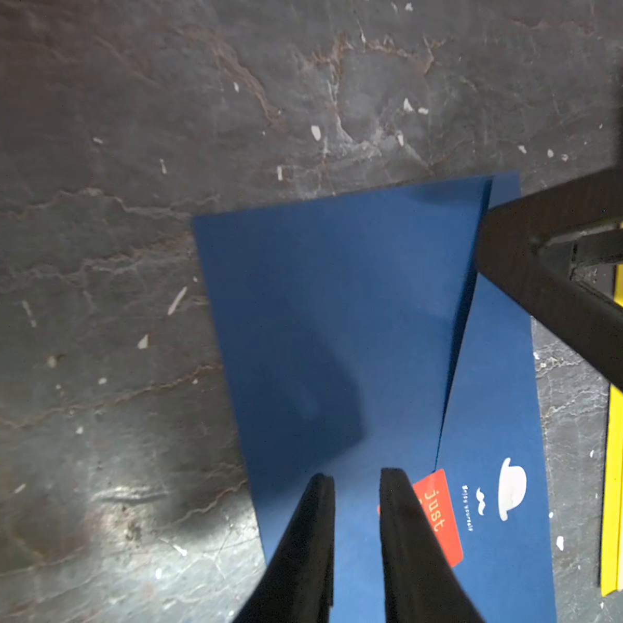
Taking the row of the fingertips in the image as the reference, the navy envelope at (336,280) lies above it.
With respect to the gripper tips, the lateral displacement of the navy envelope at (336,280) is 7 millimetres to the left.
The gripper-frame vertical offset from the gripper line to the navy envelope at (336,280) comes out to 45 millimetres up.
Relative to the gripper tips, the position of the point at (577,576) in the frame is lower.
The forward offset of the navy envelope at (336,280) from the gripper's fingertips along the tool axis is 34 millimetres.
